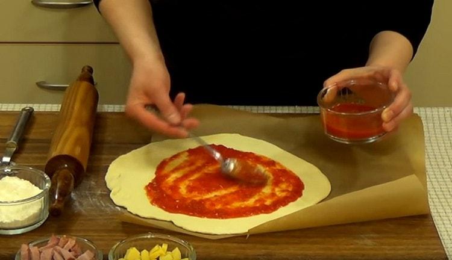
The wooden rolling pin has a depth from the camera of 5 ft.
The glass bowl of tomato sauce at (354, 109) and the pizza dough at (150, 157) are 1 ft apart.
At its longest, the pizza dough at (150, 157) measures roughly 1 ft.
